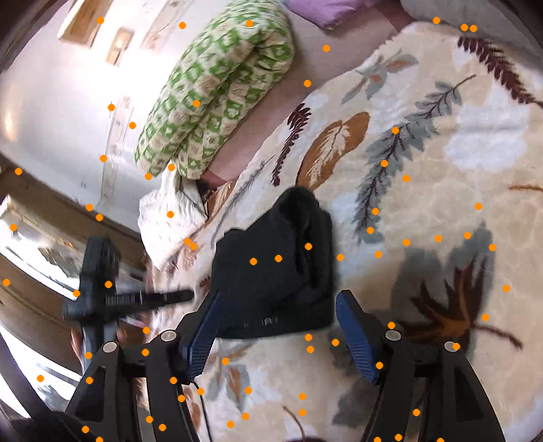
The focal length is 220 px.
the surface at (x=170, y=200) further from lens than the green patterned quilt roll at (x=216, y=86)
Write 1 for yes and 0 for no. 1
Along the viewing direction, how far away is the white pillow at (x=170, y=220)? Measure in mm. 634
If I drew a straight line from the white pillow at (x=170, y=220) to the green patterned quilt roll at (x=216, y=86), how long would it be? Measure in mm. 436
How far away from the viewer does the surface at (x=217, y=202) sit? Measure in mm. 623
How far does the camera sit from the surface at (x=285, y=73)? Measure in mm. 374
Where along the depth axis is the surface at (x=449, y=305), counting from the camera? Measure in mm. 97
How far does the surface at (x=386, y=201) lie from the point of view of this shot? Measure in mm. 180
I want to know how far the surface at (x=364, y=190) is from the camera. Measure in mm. 209
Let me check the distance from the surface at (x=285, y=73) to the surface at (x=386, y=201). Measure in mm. 358
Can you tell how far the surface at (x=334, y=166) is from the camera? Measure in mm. 266
